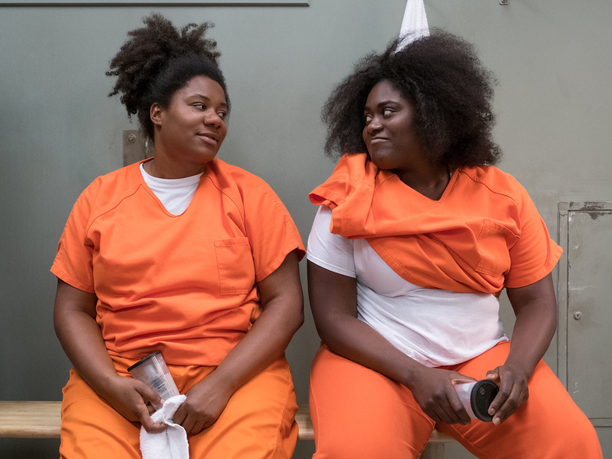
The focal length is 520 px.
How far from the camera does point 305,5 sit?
2098 mm

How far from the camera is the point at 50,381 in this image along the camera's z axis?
2.17 metres

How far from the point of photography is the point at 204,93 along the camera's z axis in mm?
1658

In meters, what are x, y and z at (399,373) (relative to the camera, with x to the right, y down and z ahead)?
(0.25, 0.39, 1.41)

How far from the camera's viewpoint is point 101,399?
4.74ft

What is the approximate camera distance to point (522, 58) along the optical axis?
214 centimetres

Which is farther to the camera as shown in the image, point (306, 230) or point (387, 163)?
point (306, 230)

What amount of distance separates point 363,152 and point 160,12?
1.06m

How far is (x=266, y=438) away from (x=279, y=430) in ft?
0.20

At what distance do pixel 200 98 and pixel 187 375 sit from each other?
86cm

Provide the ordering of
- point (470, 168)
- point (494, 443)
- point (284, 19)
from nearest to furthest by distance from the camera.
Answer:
point (494, 443), point (470, 168), point (284, 19)

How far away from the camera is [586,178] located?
7.16 ft

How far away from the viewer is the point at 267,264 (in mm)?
1617

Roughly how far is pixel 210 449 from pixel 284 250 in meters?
0.61

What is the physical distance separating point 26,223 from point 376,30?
1657mm

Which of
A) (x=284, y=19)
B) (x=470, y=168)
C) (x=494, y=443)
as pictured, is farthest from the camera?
(x=284, y=19)

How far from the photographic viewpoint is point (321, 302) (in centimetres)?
157

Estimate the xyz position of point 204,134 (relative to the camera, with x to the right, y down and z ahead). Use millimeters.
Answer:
(-322, -301, 1626)

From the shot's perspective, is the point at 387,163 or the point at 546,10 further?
the point at 546,10

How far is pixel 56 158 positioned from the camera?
2121mm

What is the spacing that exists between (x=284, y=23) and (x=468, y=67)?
82 cm

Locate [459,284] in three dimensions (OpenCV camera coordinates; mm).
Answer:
(449, 160, 1528)

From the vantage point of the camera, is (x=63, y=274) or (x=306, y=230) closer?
(x=63, y=274)
